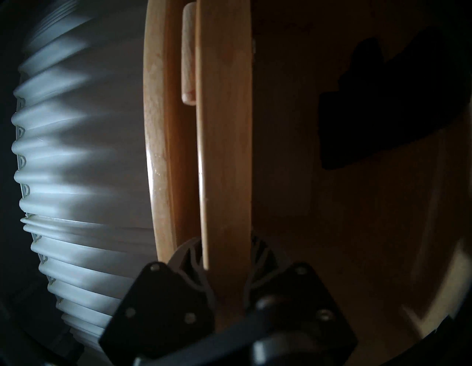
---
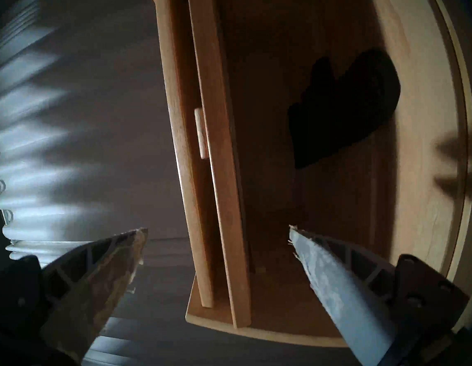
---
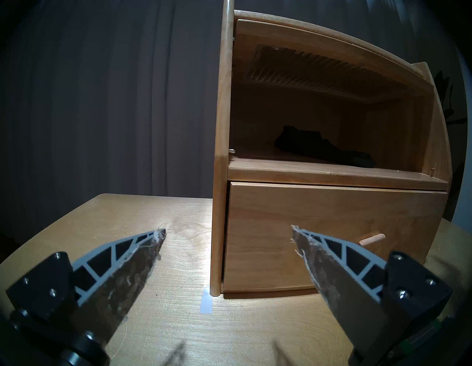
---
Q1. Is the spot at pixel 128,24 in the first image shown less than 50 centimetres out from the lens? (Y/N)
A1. N

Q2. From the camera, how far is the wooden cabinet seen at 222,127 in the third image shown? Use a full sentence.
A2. The wooden cabinet seen at 222,127 in the third image shown has a depth from the camera of 17.5 centimetres.

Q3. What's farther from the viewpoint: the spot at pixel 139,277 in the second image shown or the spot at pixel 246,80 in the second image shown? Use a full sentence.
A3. Looking at the spot at pixel 139,277 in the second image shown and the spot at pixel 246,80 in the second image shown, the one further back is the spot at pixel 139,277 in the second image shown.

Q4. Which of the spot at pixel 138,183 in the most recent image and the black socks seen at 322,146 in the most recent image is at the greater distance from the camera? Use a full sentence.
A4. Of the spot at pixel 138,183 in the most recent image and the black socks seen at 322,146 in the most recent image, the one with the larger depth is the spot at pixel 138,183 in the most recent image.

